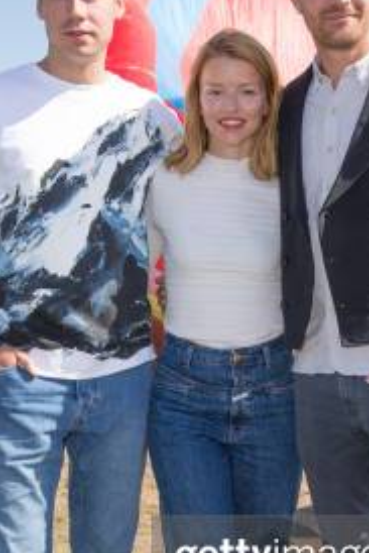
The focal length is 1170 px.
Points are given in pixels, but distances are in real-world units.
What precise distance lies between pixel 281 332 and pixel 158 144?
60cm

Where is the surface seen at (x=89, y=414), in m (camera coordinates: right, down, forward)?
(-0.24, 0.36, 3.00)

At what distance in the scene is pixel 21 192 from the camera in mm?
2963

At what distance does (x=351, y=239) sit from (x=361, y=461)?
590mm

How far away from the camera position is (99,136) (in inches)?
119

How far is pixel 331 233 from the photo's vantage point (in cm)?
287

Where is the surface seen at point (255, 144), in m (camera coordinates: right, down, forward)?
(0.18, -0.34, 3.06)

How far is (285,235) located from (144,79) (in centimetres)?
513

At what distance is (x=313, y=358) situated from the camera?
2.98 metres

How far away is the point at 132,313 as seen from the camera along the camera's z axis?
3.05m

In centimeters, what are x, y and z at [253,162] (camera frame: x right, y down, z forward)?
(18, -29, 303)

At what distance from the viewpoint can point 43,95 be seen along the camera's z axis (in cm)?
302

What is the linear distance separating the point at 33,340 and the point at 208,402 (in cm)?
48

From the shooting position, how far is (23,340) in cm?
298

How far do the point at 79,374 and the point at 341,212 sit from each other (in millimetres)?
781

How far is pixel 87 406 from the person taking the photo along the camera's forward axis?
9.82ft

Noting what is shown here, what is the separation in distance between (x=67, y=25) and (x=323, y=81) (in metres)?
0.66

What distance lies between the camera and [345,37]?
9.55 feet
